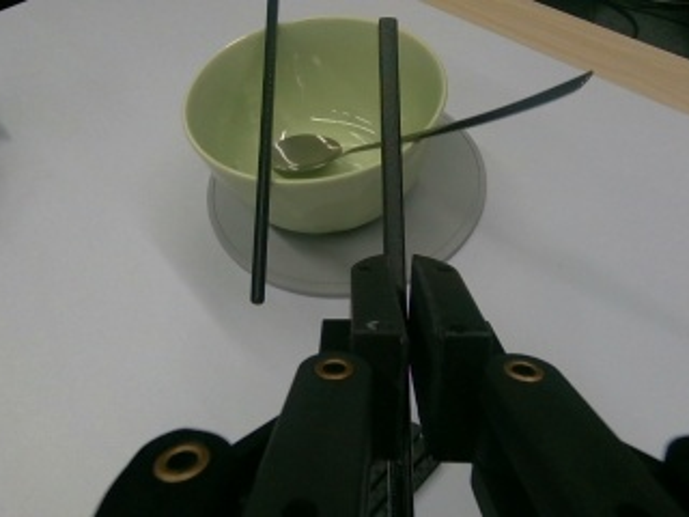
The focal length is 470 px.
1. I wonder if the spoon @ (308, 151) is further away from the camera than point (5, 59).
No
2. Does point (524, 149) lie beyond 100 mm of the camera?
Yes
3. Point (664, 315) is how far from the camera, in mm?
Around 215 mm
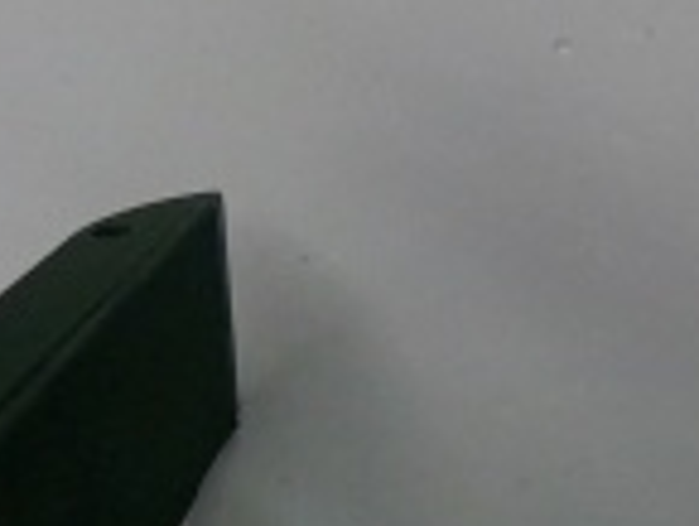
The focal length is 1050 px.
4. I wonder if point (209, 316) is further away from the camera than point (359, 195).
No
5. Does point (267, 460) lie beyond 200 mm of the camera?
No
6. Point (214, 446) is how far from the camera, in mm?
Around 104 mm
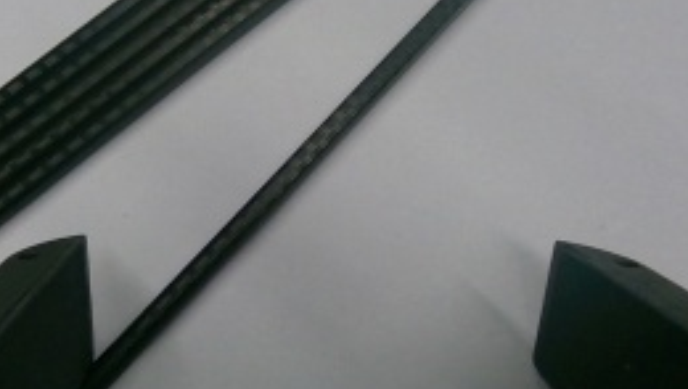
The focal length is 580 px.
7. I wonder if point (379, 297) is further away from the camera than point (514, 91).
No
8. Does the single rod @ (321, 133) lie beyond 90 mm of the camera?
Yes
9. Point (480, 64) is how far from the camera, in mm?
Around 140 mm
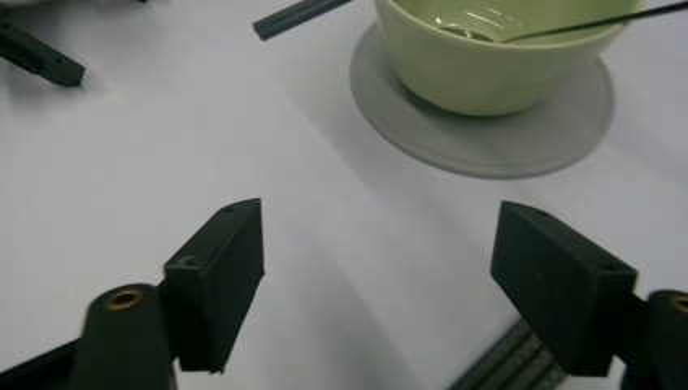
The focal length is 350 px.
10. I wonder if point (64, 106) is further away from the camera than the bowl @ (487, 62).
Yes
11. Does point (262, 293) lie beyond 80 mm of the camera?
Yes
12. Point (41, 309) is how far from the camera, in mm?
Around 156 mm
